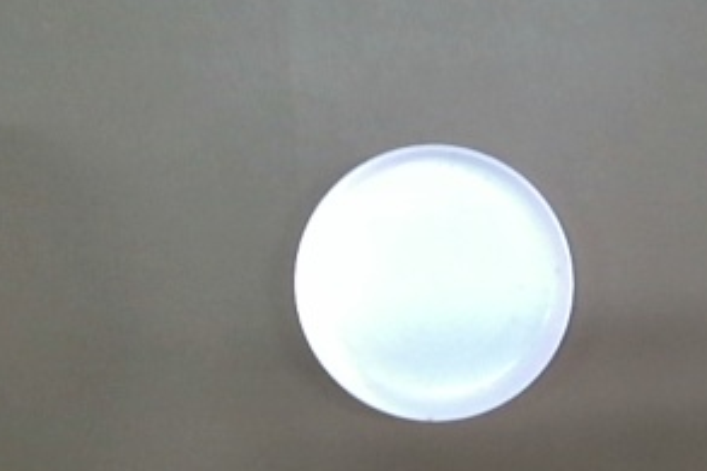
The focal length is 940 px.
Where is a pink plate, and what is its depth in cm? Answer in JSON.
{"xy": [430, 286], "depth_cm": 63.9}
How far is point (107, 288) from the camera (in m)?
0.640
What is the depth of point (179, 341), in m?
0.646
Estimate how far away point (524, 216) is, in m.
0.629
